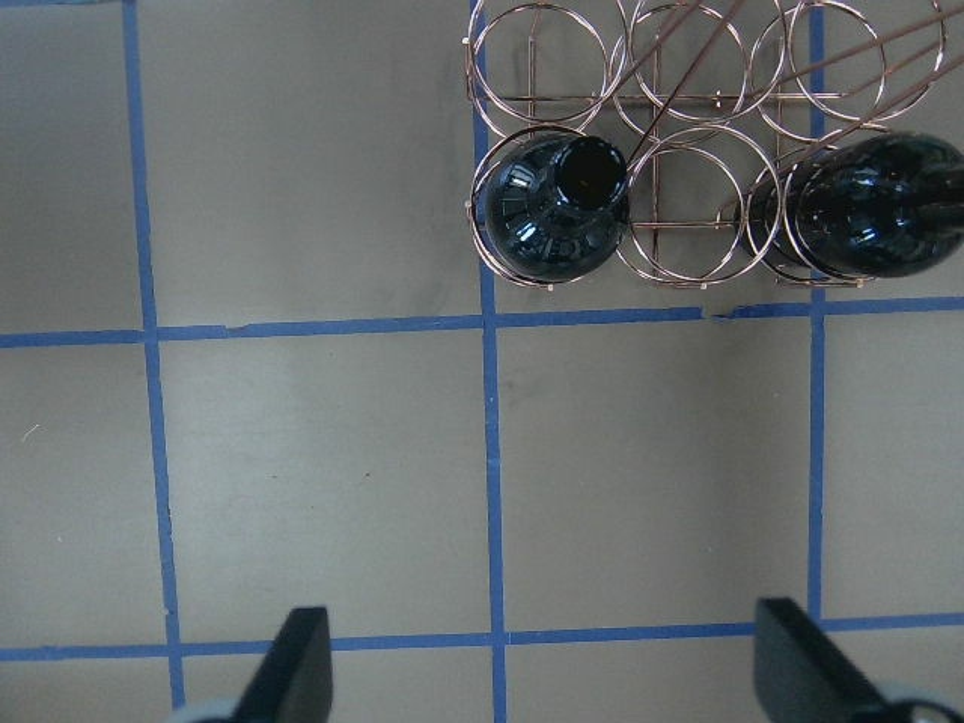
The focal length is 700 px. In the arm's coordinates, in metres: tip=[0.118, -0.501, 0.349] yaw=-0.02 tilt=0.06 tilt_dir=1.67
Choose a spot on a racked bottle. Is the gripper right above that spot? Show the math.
Racked bottle: pixel (558, 204)
Spot straight below the gripper: (507, 423)
Offset right in the image ≈ 0.015 m
Offset up in the image ≈ 0.112 m
Image right, in the arm's axes = (cos(yaw), sin(yaw)) = (cos(-0.02), sin(-0.02)) = (1.000, -0.020)
Image up, in the arm's axes = (-sin(yaw), cos(yaw)) = (0.020, 1.000)
Move = offset right · image right + offset up · image up = 0.015 · (1.000, -0.020) + 0.112 · (0.020, 1.000) = (0.017, 0.112) m
Target = tip + move = (0.118, -0.501) + (0.017, 0.112) = (0.135, -0.389) m
Length of the move = √(0.017² + 0.112²) = 0.113 m
Lined up (within 0.02 m)? 0.113 ≥ 0.02, so no
